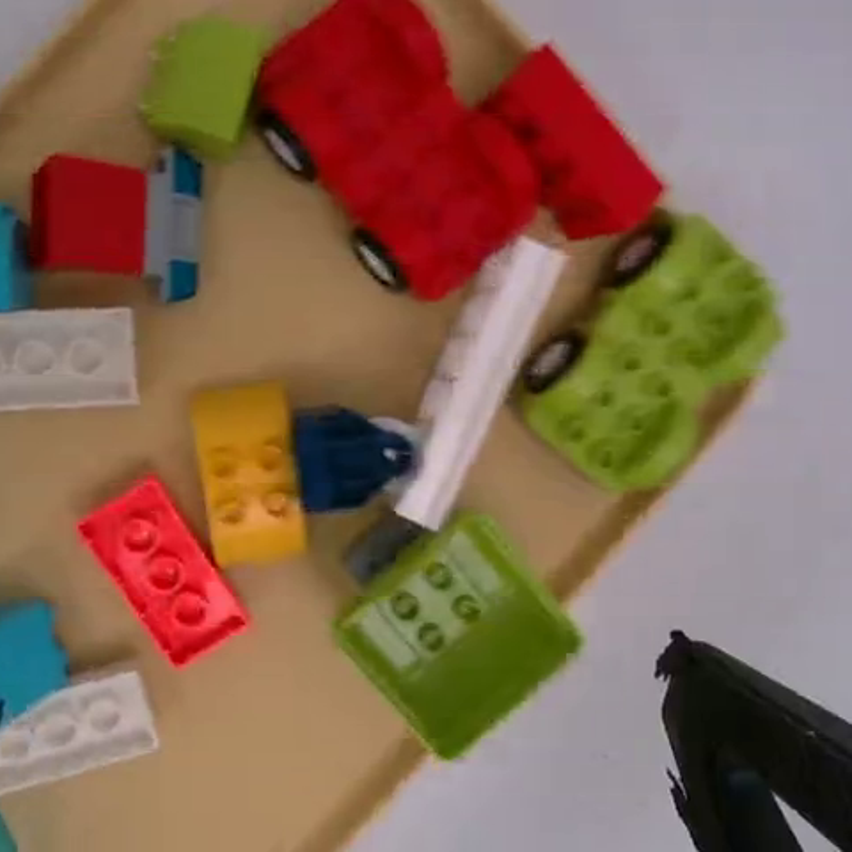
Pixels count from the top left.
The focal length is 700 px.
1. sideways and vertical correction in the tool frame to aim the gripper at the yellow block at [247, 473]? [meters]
Left 0.03 meters, then down 0.04 meters.
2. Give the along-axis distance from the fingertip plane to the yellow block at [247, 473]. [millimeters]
137 millimeters.
